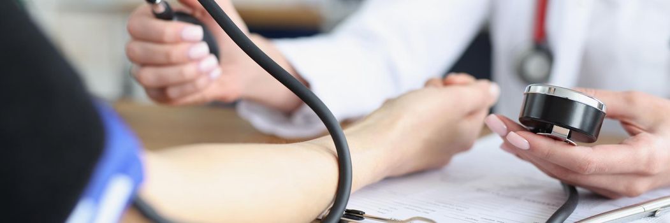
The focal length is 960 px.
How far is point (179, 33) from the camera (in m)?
0.890
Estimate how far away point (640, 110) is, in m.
0.785
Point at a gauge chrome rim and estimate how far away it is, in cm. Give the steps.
Location: (566, 95)
Edge pixels: (526, 86), (606, 106)
Apparent span = √((606 - 526)² + (106 - 86)²) = 82 px
Actual span ≈ 6.0 cm
Distance = focal length · actual span / apparent span = 960 · 6.0 / 82 = 70.2 cm
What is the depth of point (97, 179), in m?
0.469
